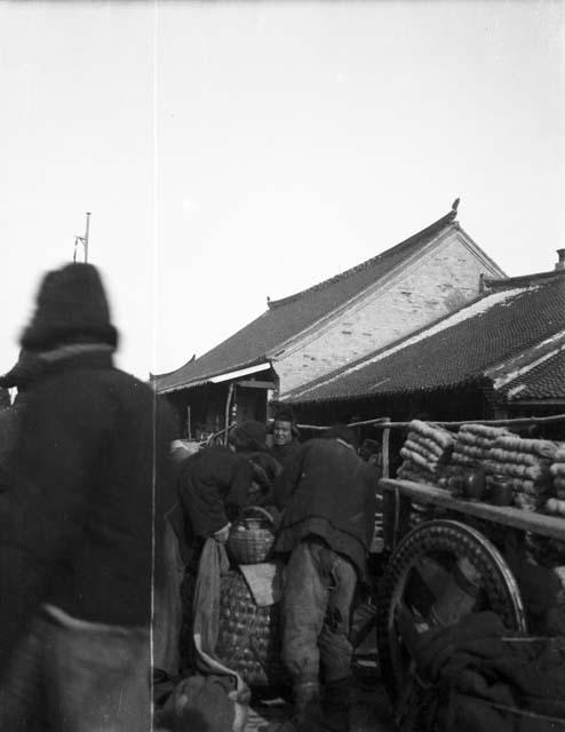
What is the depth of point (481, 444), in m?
4.500
